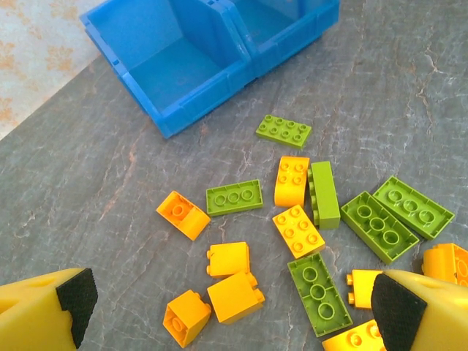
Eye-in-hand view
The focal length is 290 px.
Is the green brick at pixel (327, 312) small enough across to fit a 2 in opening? Yes.
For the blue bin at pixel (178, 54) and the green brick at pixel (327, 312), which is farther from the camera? Of the blue bin at pixel (178, 54) and the green brick at pixel (327, 312), the one farther from the camera is the blue bin.
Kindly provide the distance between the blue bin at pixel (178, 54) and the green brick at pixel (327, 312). Going straight from the blue bin at pixel (178, 54) to the green brick at pixel (327, 312) covers 46.2 cm.
